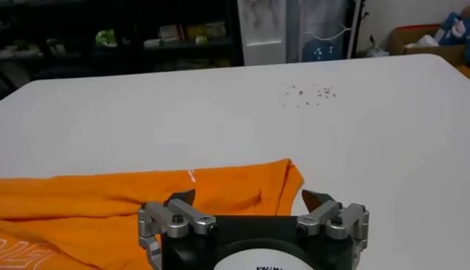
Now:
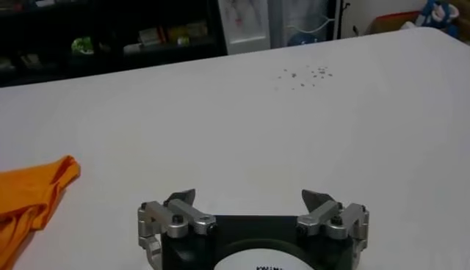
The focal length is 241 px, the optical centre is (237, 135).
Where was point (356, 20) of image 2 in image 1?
[374, 30]
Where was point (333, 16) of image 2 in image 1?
[350, 25]
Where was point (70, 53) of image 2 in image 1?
[93, 44]
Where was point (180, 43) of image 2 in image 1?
[198, 42]
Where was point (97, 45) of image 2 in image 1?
[120, 39]
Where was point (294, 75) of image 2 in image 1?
[301, 92]
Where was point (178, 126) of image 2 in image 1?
[193, 132]
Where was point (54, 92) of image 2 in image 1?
[84, 88]
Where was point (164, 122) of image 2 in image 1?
[181, 127]
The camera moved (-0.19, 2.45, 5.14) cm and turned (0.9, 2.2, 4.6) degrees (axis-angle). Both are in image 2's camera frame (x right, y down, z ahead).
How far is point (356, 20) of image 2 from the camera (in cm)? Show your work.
Match in image 1: (374, 30)
Lens distortion: small
Without the rotation = (374, 30) rotated by (-0.9, -2.2, -4.6) degrees = (353, 27)
Shift in y = 27 - 20 = 7 px, too small to triangulate
Depth by eye: about 185.4 cm
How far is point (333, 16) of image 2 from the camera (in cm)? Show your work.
Match in image 1: (350, 25)
Lens distortion: small
Without the rotation = (350, 25) rotated by (-0.9, -2.2, -4.6) degrees = (329, 23)
Shift in y = 23 - 16 = 7 px, too small to triangulate
Depth by eye: about 163.0 cm
